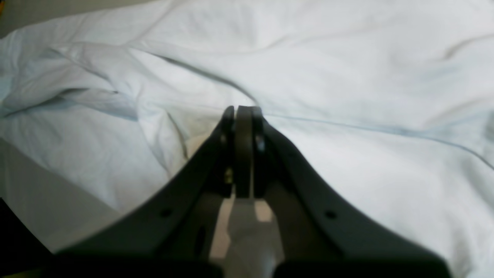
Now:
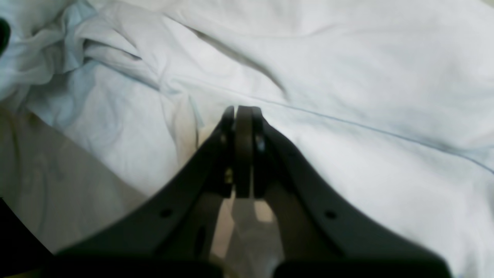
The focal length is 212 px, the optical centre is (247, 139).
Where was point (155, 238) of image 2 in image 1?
on the gripper
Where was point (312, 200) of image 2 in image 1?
on the gripper
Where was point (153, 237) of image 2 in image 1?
on the gripper
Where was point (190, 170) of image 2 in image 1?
on the gripper
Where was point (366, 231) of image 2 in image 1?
on the gripper
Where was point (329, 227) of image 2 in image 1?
on the gripper
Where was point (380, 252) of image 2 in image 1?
on the gripper
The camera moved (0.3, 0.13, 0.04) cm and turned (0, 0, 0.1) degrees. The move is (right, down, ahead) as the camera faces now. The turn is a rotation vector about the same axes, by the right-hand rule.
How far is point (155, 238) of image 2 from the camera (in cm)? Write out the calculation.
In image 1: it moves with the camera, so can't triangulate
Depth ≈ 4.9 cm
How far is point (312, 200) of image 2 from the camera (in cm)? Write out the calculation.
In image 1: it moves with the camera, so can't triangulate
Depth ≈ 6.2 cm
